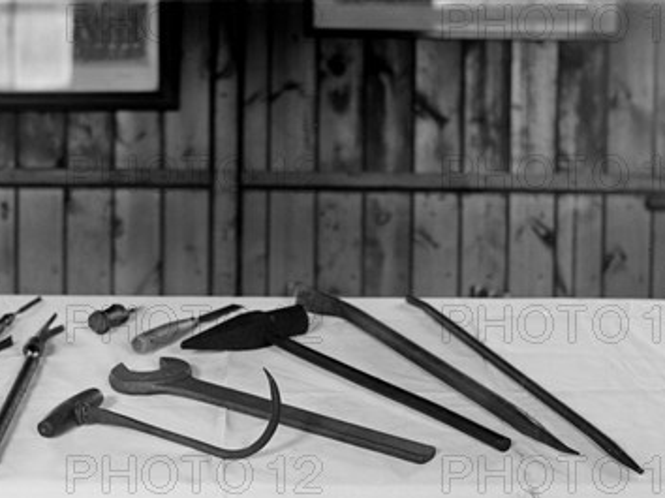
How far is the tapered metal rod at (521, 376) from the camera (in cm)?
152.5
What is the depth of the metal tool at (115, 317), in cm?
171.3
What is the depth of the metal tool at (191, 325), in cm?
166.0
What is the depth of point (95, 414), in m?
1.388
